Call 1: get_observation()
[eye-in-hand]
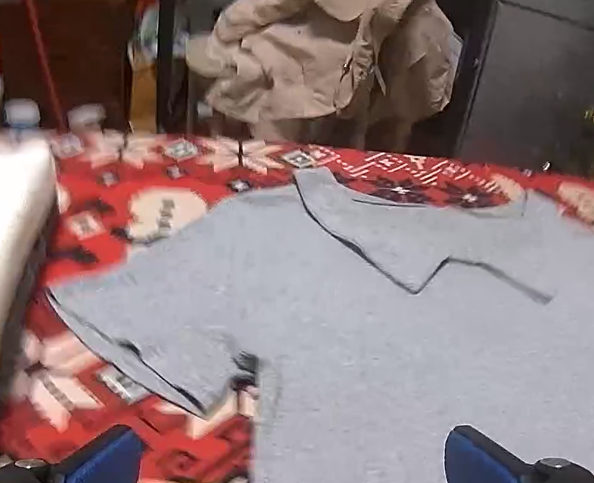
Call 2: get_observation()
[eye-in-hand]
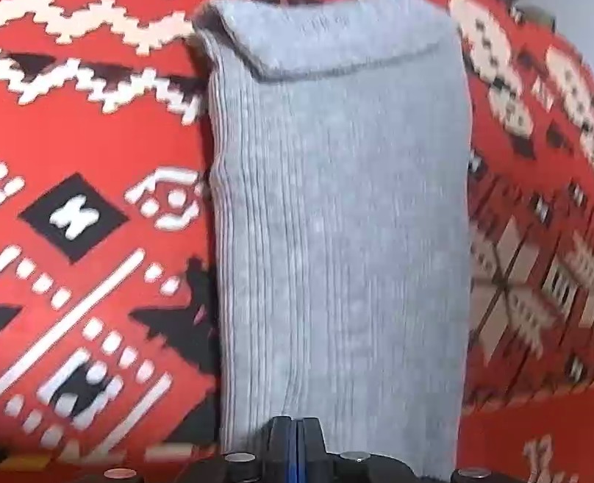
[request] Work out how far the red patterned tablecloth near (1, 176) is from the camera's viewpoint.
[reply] 6.5 in
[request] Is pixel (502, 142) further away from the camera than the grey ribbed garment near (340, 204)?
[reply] Yes
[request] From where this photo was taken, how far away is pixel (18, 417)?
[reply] 5.6 in
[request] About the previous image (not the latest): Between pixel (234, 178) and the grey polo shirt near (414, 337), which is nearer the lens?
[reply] The grey polo shirt near (414, 337)
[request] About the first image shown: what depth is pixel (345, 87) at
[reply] 42.0 in
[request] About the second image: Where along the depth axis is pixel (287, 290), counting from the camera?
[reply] 7.1 in
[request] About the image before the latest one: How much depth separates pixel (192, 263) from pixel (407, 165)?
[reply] 8.6 in
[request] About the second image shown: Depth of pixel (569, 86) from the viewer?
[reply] 17.4 in
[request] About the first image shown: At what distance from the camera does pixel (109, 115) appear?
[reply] 70.9 in
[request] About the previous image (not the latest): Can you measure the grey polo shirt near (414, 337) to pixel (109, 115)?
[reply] 66.0 in
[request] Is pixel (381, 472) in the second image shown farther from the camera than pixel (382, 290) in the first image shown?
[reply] No
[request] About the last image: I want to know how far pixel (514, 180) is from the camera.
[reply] 12.9 in
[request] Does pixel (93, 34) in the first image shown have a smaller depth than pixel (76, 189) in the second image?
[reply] No
